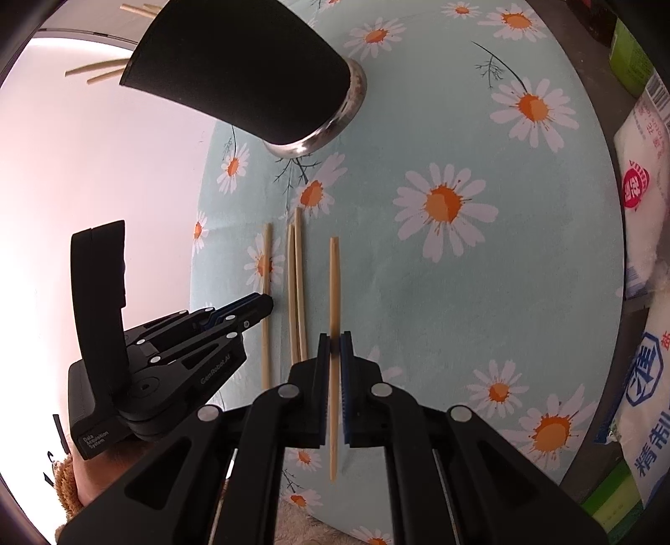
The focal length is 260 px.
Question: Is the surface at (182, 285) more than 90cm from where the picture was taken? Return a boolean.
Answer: True

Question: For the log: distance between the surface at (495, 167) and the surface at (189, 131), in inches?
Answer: It comes to 62.0in.

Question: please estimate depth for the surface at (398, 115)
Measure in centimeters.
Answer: It's about 15.2cm away.

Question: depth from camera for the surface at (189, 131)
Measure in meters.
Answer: Around 1.130m.

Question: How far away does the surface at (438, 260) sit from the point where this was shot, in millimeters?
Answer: 140mm or so.

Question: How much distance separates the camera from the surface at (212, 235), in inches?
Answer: Close to 10.9in.

